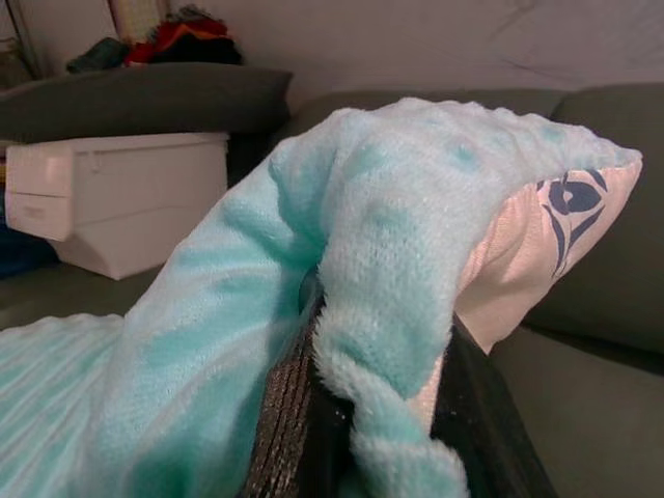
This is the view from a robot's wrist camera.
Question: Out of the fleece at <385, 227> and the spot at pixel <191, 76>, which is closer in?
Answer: fleece at <385, 227>

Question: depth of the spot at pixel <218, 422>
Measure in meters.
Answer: 0.084

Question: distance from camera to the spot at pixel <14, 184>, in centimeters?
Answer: 92.9

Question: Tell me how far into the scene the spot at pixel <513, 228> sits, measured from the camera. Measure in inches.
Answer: 4.6

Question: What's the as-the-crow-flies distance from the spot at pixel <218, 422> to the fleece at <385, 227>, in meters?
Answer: 0.053

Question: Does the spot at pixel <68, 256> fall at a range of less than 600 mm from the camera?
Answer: no

